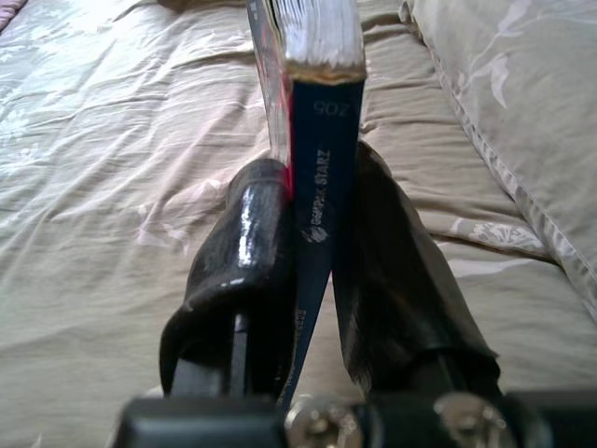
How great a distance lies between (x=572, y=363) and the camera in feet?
0.834

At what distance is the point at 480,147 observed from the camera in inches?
15.09

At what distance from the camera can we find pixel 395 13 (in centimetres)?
59.4

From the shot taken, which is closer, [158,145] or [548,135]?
[548,135]

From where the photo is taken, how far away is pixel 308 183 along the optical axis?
66mm

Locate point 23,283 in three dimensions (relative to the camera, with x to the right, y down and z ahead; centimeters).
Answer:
(-28.5, 6.5, 38.9)

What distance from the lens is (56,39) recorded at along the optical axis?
760mm

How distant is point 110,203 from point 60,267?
3.50 inches

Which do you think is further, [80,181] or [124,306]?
[80,181]

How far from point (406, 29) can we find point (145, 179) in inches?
17.80

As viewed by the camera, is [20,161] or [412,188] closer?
[412,188]

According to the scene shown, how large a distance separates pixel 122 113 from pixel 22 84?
26.2 centimetres

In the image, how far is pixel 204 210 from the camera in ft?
1.341

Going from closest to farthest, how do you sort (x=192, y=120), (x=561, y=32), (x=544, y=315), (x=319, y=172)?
(x=319, y=172) → (x=544, y=315) → (x=561, y=32) → (x=192, y=120)

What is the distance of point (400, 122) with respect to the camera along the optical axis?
18.10 inches

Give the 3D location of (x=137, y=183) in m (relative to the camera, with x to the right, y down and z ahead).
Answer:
(-0.193, -0.046, 0.456)

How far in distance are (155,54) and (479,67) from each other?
0.539 metres

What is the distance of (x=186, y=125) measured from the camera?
52.1cm

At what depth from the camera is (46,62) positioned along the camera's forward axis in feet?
2.320

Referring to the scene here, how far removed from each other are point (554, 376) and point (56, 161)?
1.984ft

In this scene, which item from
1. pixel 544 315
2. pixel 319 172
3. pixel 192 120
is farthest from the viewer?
pixel 192 120

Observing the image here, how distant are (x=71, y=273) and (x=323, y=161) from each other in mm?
408

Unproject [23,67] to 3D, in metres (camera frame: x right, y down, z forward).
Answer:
(-0.515, -0.293, 0.704)
